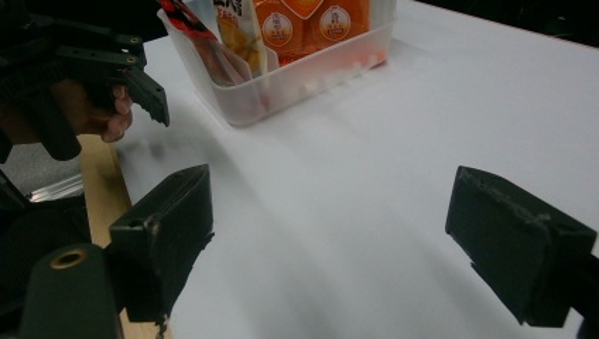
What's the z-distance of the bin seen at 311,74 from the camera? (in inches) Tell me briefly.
12 inches.
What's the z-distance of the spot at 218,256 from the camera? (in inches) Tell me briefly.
8 inches.
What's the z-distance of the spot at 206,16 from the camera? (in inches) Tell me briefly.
14 inches.
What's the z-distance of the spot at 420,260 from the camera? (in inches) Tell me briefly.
8 inches.
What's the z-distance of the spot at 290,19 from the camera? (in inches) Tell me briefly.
14 inches.
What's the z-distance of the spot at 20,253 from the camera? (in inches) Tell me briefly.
11 inches.
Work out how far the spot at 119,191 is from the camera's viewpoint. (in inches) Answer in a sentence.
I'd estimate 11 inches.
